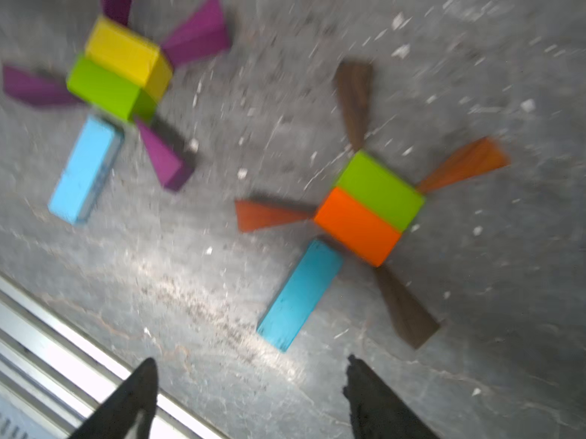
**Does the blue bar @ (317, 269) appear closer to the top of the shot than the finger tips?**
Yes.

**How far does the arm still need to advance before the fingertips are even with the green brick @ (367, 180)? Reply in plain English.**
Along where the gripper points, the separation between its tips and the green brick @ (367, 180) is 4.9 inches.

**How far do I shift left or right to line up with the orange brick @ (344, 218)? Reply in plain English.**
With respect to the gripper tips, the lateral displacement of the orange brick @ (344, 218) is 2.5 inches to the right.

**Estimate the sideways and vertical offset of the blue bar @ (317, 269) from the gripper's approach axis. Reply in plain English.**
In the gripper frame, pointing the fingers straight at the blue bar @ (317, 269) calls for a shift of 1.9 inches to the right and 1.4 inches down.

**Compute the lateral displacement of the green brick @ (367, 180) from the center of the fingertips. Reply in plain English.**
The left-right offset of the green brick @ (367, 180) with respect to the end effector is 3.2 inches to the right.

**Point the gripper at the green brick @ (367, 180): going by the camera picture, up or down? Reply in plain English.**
To face the green brick @ (367, 180) head-on, the arm should shift in its camera frame up.

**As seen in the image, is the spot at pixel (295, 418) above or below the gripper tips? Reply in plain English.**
In the image, the spot at pixel (295, 418) is below the gripper tips.

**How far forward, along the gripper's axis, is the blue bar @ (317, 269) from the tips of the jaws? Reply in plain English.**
The approach-axis offset between the TCP and the blue bar @ (317, 269) is 4.3 inches.

